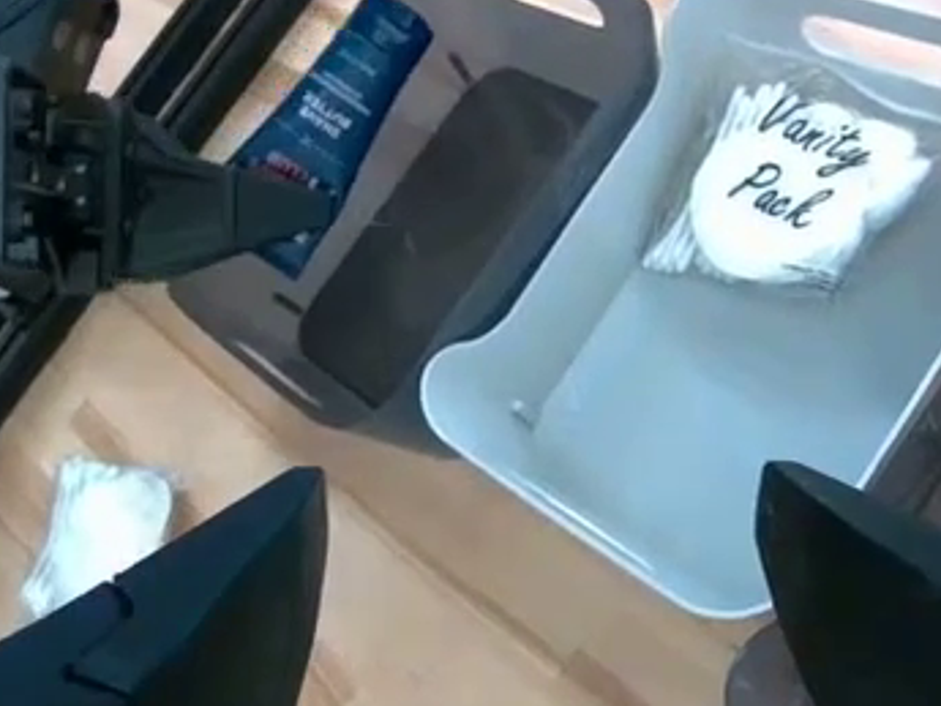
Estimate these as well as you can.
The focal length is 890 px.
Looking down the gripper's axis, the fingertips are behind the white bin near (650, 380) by 23 cm.
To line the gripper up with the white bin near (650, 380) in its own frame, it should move 6 cm right and 7 cm down.
